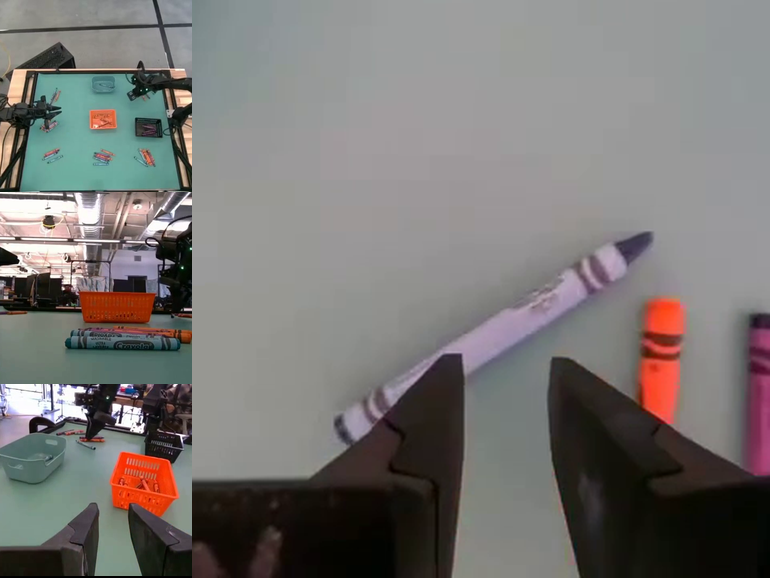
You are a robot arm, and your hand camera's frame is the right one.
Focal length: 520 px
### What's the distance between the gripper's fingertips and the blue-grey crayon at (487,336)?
24 millimeters.

